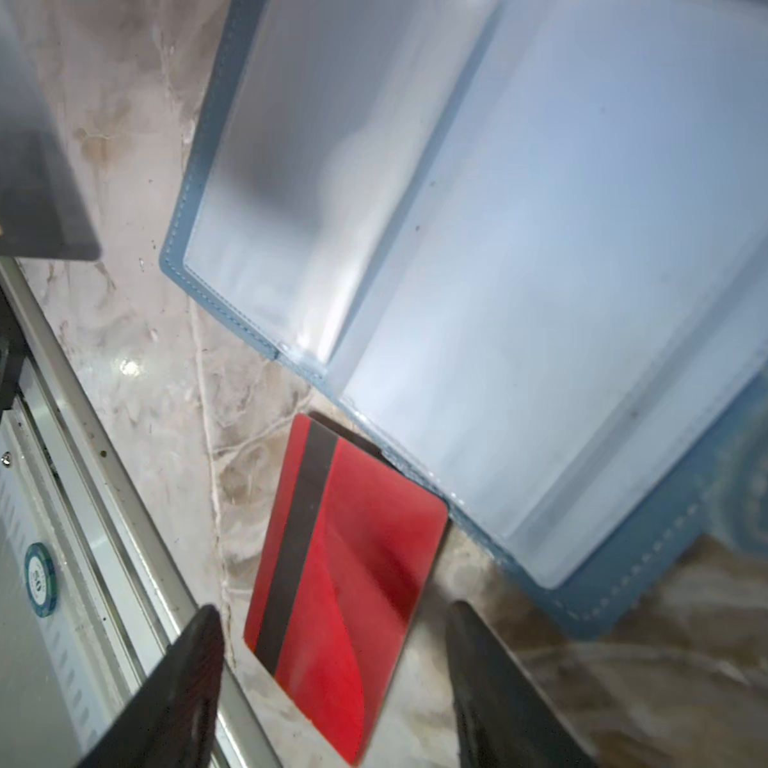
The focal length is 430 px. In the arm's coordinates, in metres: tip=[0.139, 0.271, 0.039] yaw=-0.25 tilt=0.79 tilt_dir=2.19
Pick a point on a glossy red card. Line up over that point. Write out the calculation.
Glossy red card: at (347, 565)
Spot straight below the gripper: (396, 585)
Gap right in the picture ≈ -0.016 m
Gap up in the picture ≈ 0.001 m
Picture right, in the arm's axes = (cos(yaw), sin(yaw)) = (cos(-0.25), sin(-0.25)) = (0.969, -0.247)
Picture up, in the arm's axes = (-sin(yaw), cos(yaw)) = (0.247, 0.969)
Move = gap right × picture right + gap up × picture up = -0.016 × (0.969, -0.247) + 0.001 × (0.247, 0.969) = (-0.015, 0.005) m
Goal = tip + move = (0.139, 0.271) + (-0.015, 0.005) = (0.124, 0.276) m
Length of the move = √((-0.015)² + 0.005²) = 0.016 m
Lined up already (within 0.02 m)? 0.016 < 0.02, so yes
